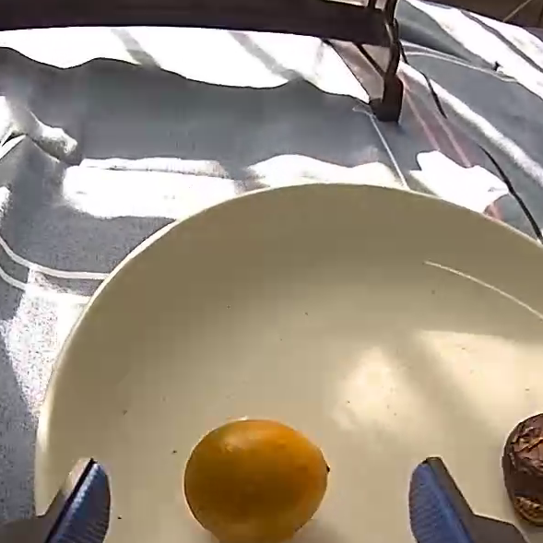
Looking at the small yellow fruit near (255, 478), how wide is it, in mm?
The small yellow fruit near (255, 478): about 37 millimeters.
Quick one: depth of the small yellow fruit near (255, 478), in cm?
The small yellow fruit near (255, 478) sits about 14.5 centimeters away.
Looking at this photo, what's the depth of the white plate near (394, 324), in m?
About 0.236 meters from the camera.
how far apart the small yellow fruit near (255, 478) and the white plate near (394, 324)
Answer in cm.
Somewhere around 11.5 centimeters.
